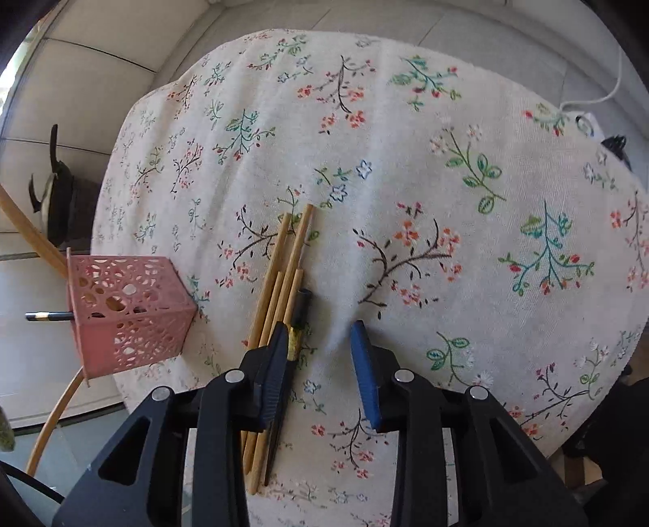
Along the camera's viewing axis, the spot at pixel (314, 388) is 135 mm out.
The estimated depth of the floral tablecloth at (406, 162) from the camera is 110 mm.
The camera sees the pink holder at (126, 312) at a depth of 125 mm.
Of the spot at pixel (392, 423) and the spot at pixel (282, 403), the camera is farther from the spot at pixel (282, 403).
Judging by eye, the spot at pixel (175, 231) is 192 mm from the camera.
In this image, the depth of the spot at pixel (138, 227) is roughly 227 mm.
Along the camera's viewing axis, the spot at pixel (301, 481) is 145 mm out.
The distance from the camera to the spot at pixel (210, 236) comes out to 169 mm.
